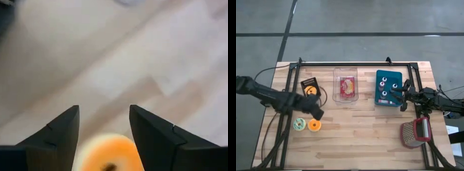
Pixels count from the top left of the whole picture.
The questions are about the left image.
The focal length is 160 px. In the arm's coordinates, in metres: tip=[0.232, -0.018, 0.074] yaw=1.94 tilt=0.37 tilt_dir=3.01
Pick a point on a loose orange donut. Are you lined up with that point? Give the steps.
Loose orange donut: at (105, 152)
Going straight down, the gripper lands at: (86, 96)
Gap right in the image ~ 0.017 m
Gap up in the image ~ -0.057 m
Image right, in the arm's axes = (cos(yaw), sin(yaw)) = (cos(1.94), sin(1.94)) = (-0.361, 0.933)
Image up, in the arm's axes = (-sin(yaw), cos(yaw)) = (-0.933, -0.361)
Move = gap right * image right + gap up * image up = 0.017 * (-0.361, 0.933) + (-0.057) * (-0.933, -0.361) = (0.047, 0.036) m
New position = tip + move = (0.232, -0.018) + (0.047, 0.036) = (0.279, 0.018) m
Distance to move = sqrt(0.047**2 + 0.036**2) = 0.059 m
Lined up (within 0.02 m)? 0.059 >= 0.02, so no
